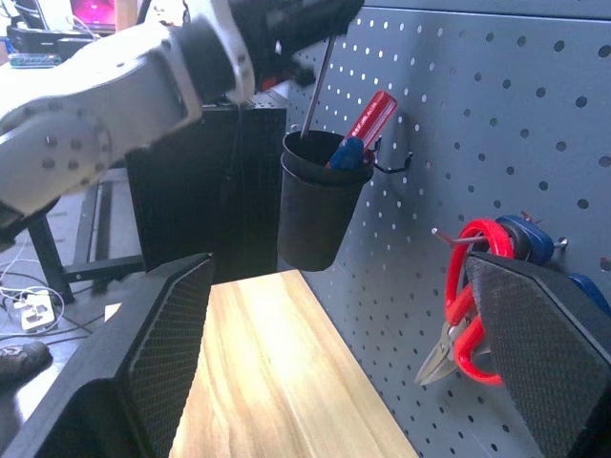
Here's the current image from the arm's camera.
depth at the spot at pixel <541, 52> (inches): 8.4
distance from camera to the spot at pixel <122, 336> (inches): 2.6
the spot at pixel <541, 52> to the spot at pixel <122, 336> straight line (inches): 10.0
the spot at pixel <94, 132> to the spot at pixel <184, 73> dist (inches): 2.3
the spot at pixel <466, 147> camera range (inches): 10.8
